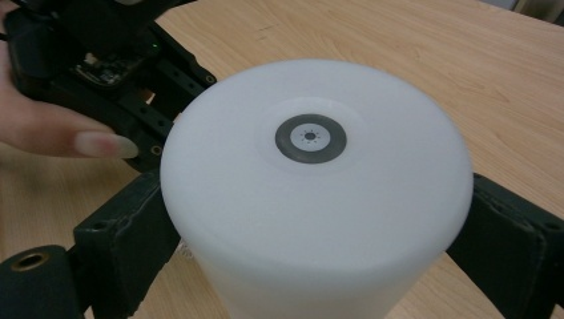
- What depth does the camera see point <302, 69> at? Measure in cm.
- Close to 8.7 centimetres.
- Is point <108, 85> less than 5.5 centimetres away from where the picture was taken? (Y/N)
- N
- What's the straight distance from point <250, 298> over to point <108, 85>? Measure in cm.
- Approximately 11.7 centimetres.
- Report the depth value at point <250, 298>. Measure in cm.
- It's 6.0 centimetres away.
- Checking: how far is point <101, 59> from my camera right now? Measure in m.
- It's 0.129 metres away.
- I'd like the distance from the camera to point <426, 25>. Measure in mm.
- It's 367 millimetres away.
